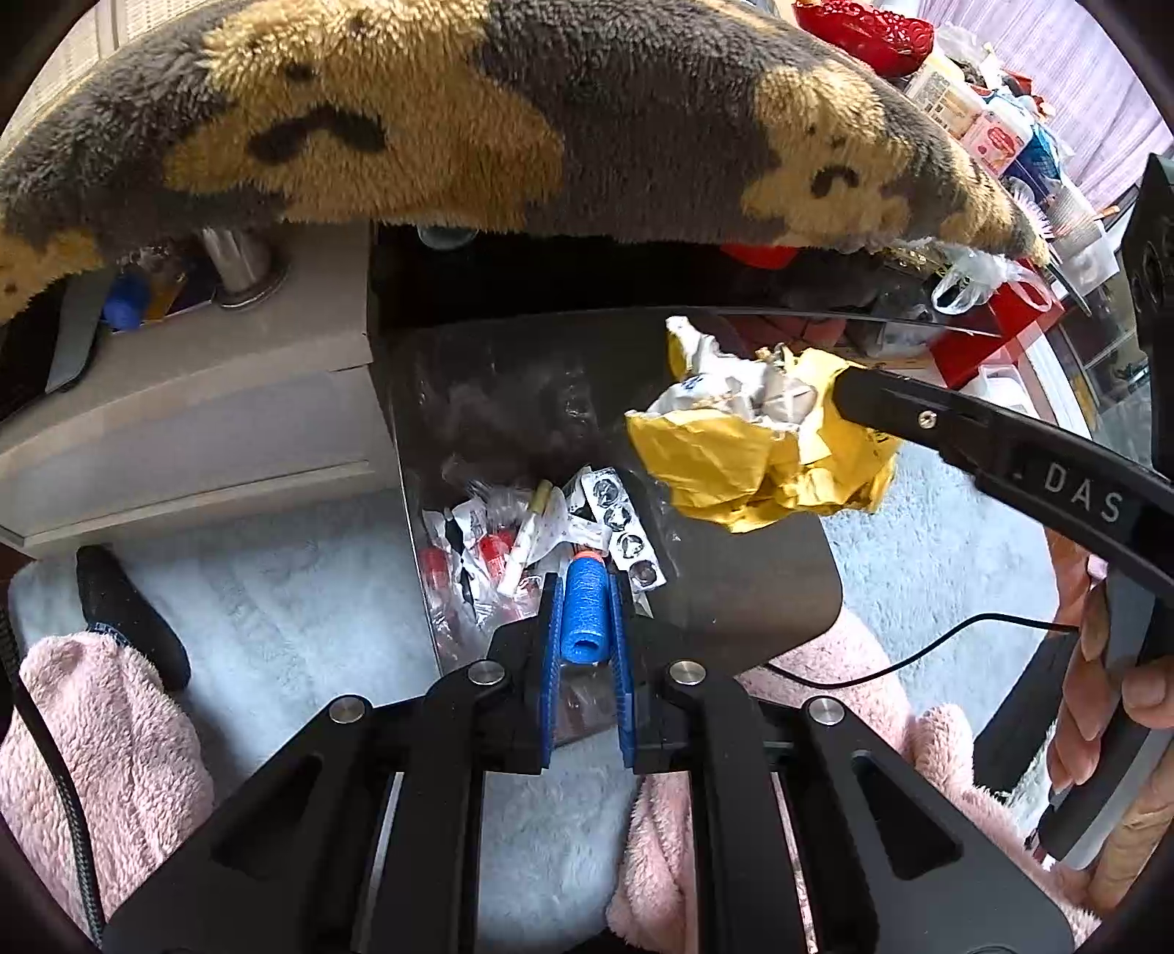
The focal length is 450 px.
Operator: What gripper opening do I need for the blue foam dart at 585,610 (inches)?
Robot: About 0.4 inches.
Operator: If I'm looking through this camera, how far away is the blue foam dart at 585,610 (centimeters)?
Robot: About 10.4 centimeters from the camera.
